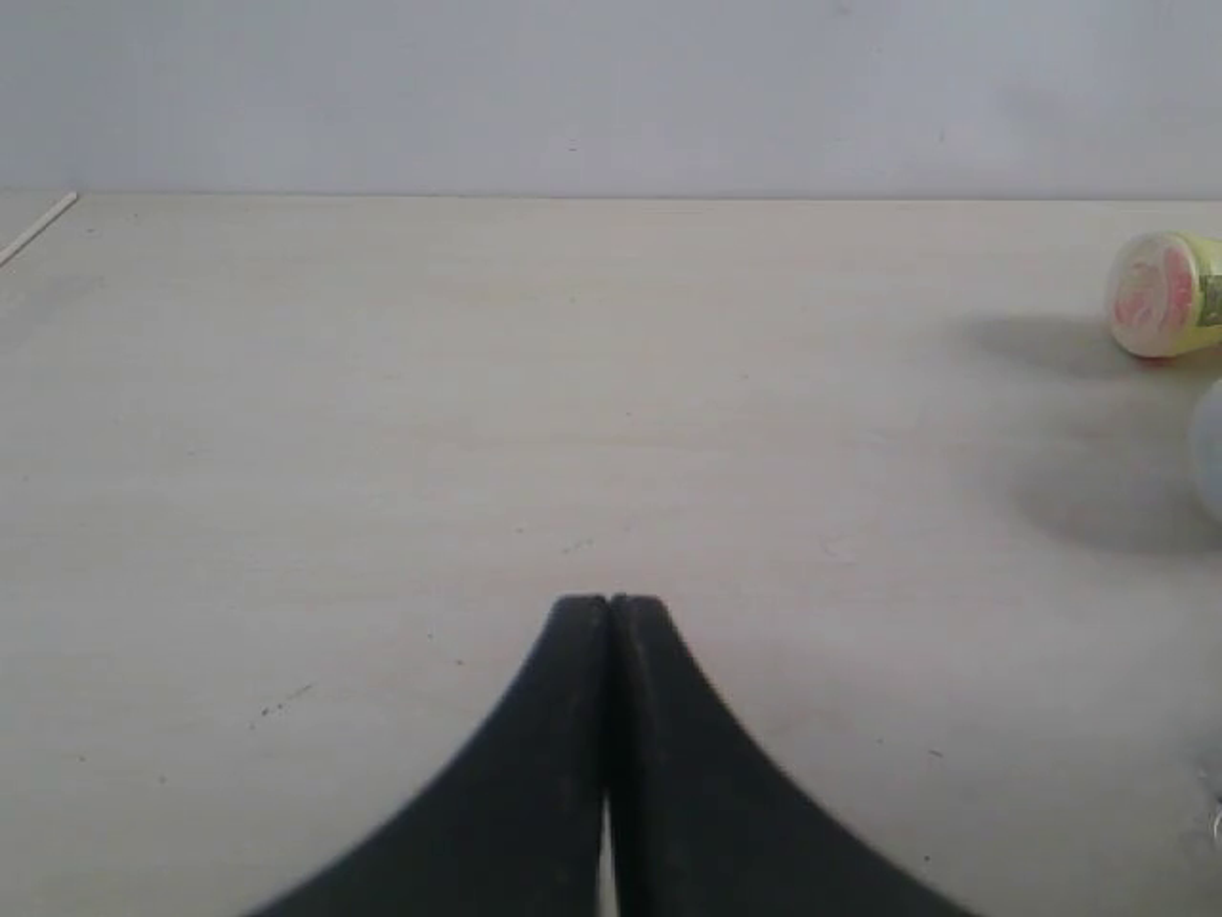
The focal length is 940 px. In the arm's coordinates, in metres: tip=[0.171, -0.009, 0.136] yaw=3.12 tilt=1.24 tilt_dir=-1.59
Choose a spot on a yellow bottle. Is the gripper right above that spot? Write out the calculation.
Yellow bottle: pixel (1161, 295)
Going straight down, the gripper lands: below the picture
Gap right in the picture ~ 0.261 m
Gap up in the picture ~ 0.312 m
Picture right, in the arm's axes = (cos(yaw), sin(yaw)) = (cos(3.12), sin(3.12)) = (-1.000, 0.022)
Picture up, in the arm's axes = (-sin(yaw), cos(yaw)) = (-0.022, -1.000)
Move = gap right * picture right + gap up * picture up = 0.261 * (-1.000, 0.022) + 0.312 * (-0.022, -1.000) = (-0.268, -0.306) m
Target = tip + move = (0.171, -0.009) + (-0.268, -0.306) = (-0.097, -0.315) m
Distance to move = sqrt((-0.268)**2 + (-0.306)**2) = 0.407 m
Lined up (within 0.02 m)? 0.407 >= 0.02, so no
